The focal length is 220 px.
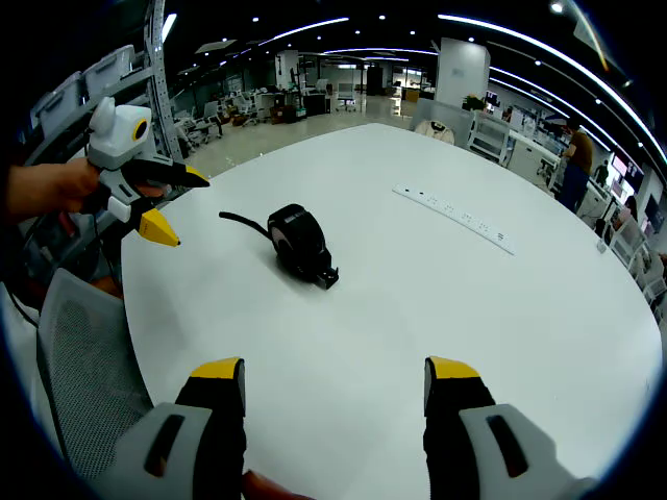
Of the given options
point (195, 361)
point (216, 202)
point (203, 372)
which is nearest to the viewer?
point (203, 372)

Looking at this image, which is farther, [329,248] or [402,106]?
[402,106]

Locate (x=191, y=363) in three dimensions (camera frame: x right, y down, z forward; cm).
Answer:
(-17.8, 12.9, 20.2)

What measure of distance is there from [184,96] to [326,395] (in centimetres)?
627.7

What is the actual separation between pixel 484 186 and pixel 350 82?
20.528 feet

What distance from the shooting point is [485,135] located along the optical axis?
6.282ft

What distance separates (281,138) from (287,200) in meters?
3.315

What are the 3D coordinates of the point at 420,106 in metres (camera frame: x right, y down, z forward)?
(0.603, -1.097, 1.259)

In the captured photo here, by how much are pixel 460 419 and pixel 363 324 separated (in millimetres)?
204

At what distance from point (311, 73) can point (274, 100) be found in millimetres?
1621

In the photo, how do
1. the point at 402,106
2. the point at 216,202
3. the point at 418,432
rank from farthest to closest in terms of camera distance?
the point at 402,106
the point at 216,202
the point at 418,432

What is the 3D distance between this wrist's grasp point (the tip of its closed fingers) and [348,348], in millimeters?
110

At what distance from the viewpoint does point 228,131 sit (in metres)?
3.856

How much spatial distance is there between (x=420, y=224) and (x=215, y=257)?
0.360 m

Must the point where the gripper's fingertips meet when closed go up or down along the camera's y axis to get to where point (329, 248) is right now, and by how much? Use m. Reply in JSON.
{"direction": "up", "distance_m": 0.074}

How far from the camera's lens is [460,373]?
0.234 ft

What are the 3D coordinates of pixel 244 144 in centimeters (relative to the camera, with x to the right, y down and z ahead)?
(-154.1, -185.5, 306.6)

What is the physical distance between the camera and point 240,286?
284mm

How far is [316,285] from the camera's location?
0.940 ft

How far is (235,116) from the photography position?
389.5cm

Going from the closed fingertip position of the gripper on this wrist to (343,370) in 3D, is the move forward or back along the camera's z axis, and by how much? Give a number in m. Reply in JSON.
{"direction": "forward", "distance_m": 0.085}

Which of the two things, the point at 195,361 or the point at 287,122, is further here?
the point at 287,122

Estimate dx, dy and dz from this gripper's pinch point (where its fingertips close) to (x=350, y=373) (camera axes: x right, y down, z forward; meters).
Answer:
(0.009, 0.060, 0.083)

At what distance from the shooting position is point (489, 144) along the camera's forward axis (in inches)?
75.64

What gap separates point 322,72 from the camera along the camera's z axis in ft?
14.320

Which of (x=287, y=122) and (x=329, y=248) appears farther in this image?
(x=287, y=122)

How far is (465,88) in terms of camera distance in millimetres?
3266
